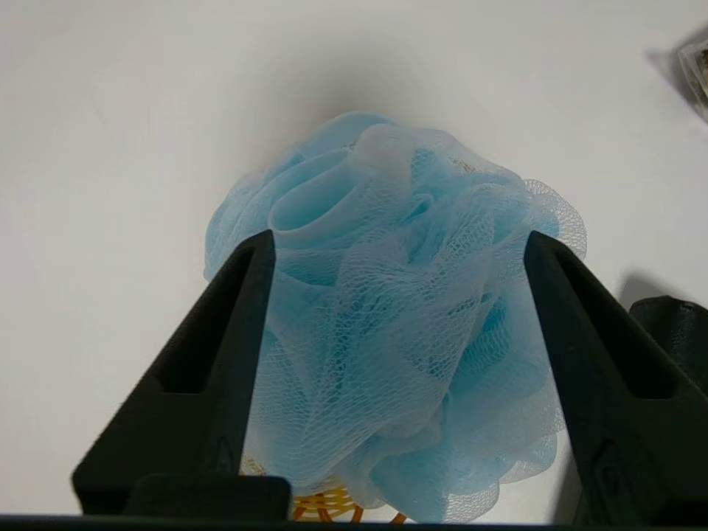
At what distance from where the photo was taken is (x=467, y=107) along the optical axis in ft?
0.942

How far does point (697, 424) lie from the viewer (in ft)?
0.231

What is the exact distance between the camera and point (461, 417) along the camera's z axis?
138mm

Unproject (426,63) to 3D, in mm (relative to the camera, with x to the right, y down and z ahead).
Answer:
(44, -124, 292)

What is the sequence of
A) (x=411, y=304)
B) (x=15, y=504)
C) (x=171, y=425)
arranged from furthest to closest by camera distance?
(x=15, y=504), (x=411, y=304), (x=171, y=425)

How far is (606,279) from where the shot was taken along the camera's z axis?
269 millimetres

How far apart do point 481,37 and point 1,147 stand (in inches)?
11.95

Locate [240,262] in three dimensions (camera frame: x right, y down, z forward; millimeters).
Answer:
(-26, -1, 109)

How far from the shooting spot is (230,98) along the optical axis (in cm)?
29.2

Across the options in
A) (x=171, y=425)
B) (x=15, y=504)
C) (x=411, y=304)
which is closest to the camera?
(x=171, y=425)

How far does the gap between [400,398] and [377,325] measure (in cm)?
2.0

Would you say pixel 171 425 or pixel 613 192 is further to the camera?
pixel 613 192

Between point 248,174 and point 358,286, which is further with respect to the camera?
point 248,174

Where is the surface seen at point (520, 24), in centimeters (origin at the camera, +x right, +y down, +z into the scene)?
(10.3, -14.9, 29.4)

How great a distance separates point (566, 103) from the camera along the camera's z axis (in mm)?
286

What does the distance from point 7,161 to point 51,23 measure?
0.313 ft

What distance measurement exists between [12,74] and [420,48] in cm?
25.8

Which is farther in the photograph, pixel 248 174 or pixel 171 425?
pixel 248 174

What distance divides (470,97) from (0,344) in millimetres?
305

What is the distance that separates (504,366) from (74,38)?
0.329m

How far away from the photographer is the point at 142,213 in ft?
0.903

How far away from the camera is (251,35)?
300 mm

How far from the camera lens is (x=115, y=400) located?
258 millimetres
